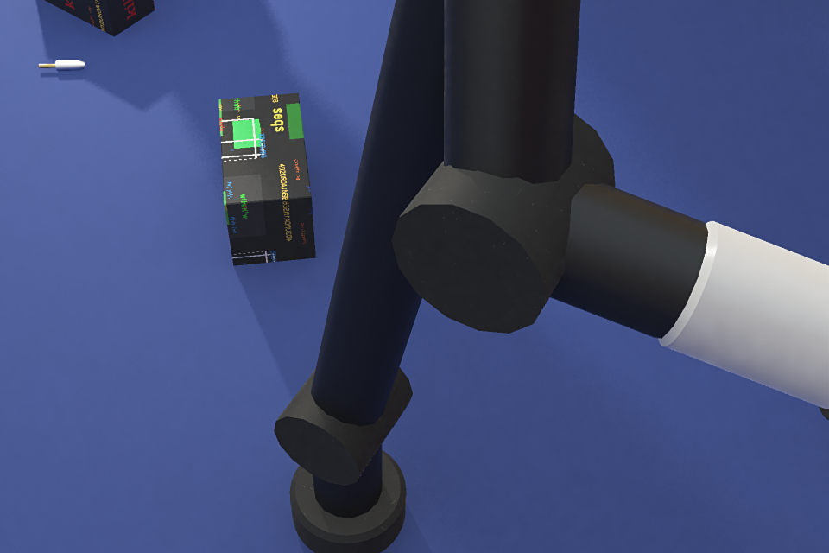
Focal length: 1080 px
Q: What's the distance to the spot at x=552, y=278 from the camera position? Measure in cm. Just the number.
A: 37.7
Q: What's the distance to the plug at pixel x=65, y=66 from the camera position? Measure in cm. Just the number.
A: 108.4
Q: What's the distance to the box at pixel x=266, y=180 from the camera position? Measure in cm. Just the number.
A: 88.6
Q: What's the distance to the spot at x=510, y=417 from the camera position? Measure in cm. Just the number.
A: 82.7
